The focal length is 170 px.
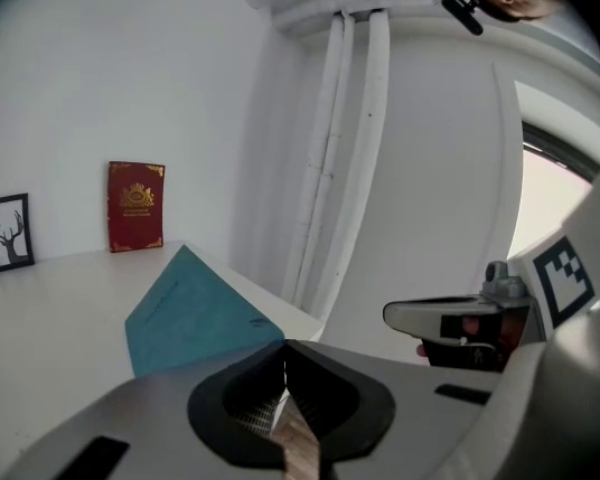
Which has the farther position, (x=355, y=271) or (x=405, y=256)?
(x=355, y=271)

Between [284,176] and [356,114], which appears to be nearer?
[356,114]

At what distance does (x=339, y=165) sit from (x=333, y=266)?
1.191ft

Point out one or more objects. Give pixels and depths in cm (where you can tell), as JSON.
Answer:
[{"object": "red book", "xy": [137, 206], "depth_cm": 35.7}, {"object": "pipes", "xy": [365, 158], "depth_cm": 51.6}, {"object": "notebook", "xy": [195, 313]}]

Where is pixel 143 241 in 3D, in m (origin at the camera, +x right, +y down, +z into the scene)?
(-0.472, -0.005, 0.391)

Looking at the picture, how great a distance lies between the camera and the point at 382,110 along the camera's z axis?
480 millimetres

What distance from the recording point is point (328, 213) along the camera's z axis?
61.7 centimetres

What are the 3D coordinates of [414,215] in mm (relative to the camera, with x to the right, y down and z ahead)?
(437, -98, 592)

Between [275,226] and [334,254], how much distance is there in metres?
0.447

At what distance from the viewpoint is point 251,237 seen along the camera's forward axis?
825mm

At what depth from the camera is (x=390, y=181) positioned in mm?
623

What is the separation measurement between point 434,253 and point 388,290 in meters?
0.234

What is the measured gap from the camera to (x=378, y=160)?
63.2cm

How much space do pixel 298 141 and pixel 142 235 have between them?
32.18 inches

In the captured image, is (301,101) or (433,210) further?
(301,101)

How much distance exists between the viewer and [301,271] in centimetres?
68.6

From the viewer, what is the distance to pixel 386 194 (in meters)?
0.637

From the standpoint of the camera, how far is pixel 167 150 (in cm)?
41.4
